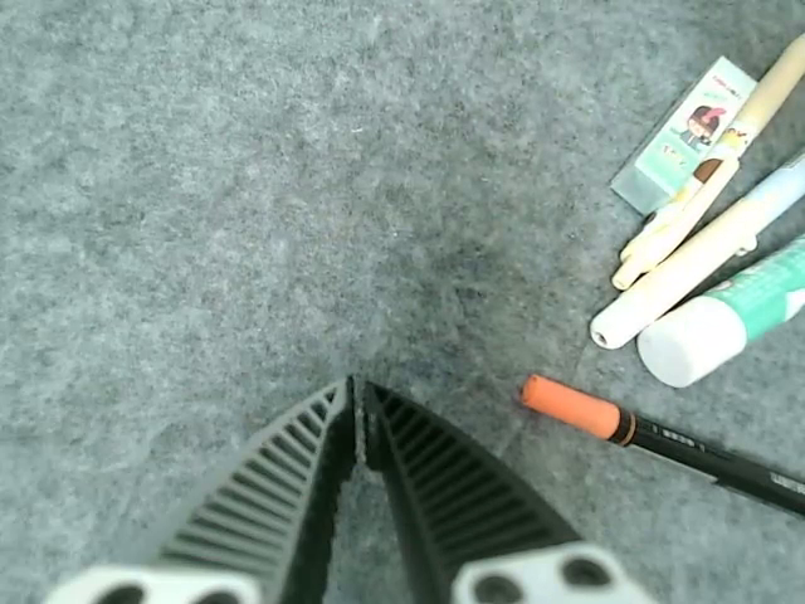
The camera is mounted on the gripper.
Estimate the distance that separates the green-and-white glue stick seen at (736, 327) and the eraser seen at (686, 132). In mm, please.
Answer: roughly 66 millimetres
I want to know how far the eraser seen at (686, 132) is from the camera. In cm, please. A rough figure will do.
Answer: roughly 18 centimetres
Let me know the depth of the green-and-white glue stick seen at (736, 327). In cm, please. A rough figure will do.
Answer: roughly 16 centimetres
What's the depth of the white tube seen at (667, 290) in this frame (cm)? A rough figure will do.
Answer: roughly 17 centimetres
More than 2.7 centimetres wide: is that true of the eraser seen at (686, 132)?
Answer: no
